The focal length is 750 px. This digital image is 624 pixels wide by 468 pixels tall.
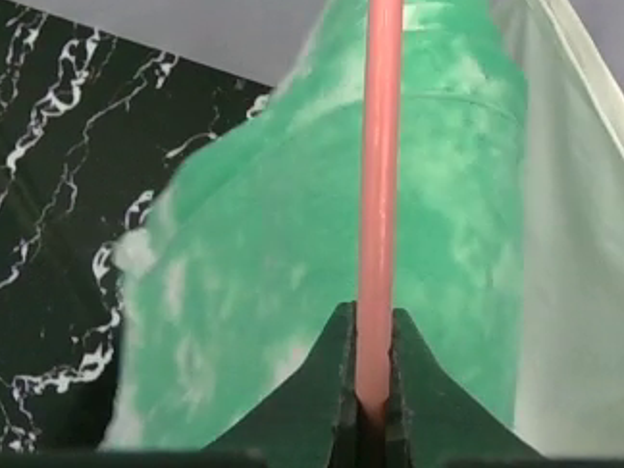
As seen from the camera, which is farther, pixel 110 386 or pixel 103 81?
pixel 103 81

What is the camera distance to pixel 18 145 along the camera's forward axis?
59.7 centimetres

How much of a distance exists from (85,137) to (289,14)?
0.187m

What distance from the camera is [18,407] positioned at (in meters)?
0.502

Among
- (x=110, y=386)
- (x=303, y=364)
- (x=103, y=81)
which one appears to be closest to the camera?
(x=303, y=364)

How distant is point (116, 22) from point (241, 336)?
1.762 feet

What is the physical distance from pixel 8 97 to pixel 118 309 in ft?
0.687

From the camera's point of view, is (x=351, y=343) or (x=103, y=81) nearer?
(x=351, y=343)

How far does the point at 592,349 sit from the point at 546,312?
0.032 meters

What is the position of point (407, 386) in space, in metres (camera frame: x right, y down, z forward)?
(0.013, 0.020, 0.099)

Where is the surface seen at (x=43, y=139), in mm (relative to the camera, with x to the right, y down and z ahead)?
(-205, -73, 600)

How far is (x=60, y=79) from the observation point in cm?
62.8

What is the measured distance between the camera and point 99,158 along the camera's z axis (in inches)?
23.34

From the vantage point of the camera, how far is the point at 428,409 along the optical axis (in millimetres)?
91

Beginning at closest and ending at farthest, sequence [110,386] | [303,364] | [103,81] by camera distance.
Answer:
[303,364]
[110,386]
[103,81]

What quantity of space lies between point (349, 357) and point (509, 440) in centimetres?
3.7

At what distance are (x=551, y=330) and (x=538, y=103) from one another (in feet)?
0.411

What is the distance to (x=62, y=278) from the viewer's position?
0.546 m

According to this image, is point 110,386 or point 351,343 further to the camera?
point 110,386

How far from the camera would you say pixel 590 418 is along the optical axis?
1.190 feet

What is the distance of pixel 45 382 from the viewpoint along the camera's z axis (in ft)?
1.674

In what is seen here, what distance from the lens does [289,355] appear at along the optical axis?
0.153m

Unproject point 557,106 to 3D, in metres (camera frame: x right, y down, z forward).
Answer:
(0.105, -0.054, 0.313)
